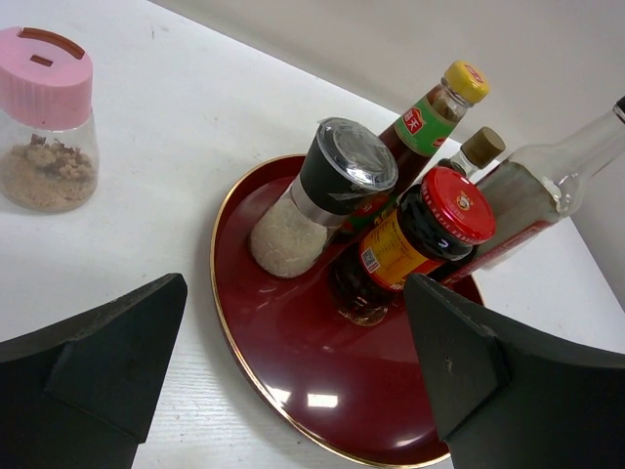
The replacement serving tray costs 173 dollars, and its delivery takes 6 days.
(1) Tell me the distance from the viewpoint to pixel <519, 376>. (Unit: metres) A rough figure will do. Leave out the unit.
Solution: 0.07
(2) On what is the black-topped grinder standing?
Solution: On a round tray
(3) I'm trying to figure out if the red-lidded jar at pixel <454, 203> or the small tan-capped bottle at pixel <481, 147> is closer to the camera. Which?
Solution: red-lidded jar
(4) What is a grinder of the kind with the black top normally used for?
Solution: It is normally used for grinding salt, pepper or other spices over food.
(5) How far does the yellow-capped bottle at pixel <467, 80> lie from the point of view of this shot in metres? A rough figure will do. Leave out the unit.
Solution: 0.26
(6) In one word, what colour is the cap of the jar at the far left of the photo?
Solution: Pink
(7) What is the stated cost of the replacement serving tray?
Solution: 173 dollars
